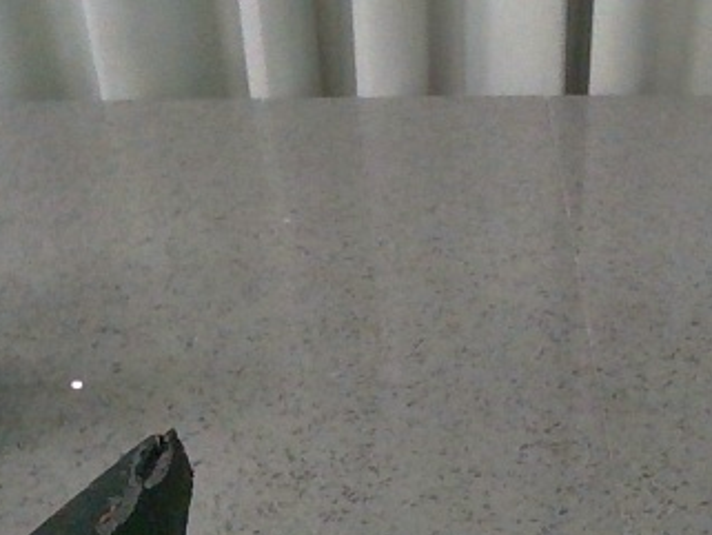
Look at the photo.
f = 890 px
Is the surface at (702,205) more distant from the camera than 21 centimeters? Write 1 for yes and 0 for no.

1

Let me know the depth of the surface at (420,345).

38.8 centimeters

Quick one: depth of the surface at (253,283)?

44.2 centimeters

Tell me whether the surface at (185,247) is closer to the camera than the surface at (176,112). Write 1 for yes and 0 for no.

1

